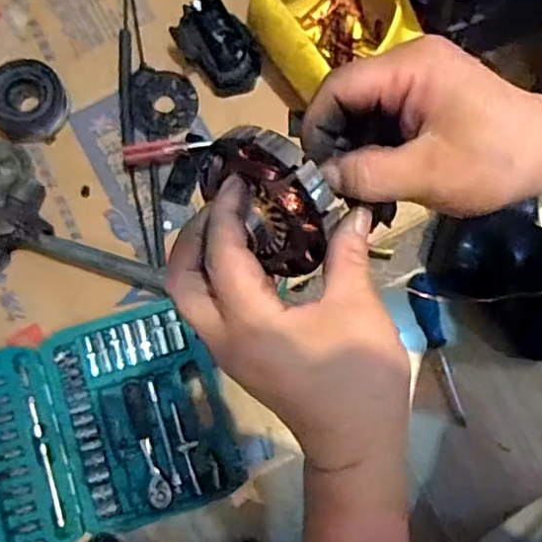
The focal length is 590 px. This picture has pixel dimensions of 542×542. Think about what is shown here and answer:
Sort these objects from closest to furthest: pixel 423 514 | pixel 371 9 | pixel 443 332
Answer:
1. pixel 423 514
2. pixel 443 332
3. pixel 371 9

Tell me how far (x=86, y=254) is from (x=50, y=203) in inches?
4.39

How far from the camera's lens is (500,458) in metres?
0.699

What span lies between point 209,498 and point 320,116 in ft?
1.833

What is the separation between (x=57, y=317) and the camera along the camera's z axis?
30.58 inches

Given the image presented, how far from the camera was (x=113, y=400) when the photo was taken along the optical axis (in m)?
0.728

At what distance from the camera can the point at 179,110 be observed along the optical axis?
0.836 meters

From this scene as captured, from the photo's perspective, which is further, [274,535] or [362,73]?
[274,535]

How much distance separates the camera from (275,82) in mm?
826

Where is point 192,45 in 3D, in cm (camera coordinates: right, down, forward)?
(-10.3, -29.6, 81.6)

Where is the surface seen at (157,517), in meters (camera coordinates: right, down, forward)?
(-0.136, 0.298, 0.690)

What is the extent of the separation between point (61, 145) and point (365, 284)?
2.270 feet

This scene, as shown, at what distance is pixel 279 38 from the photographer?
2.471 ft

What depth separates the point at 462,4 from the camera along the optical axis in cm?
77.4

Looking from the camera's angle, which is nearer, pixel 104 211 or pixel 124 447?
pixel 124 447

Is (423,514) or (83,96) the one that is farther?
(83,96)

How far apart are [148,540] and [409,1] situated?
752mm

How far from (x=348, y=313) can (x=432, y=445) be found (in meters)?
0.519

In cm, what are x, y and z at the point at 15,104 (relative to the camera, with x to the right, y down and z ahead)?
(-35.1, -22.7, 85.5)

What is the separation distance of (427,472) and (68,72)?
72.5 cm

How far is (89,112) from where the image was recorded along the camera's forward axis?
86.1cm

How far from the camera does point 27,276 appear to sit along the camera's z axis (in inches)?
31.49

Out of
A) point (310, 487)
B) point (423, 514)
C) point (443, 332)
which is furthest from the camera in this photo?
point (443, 332)
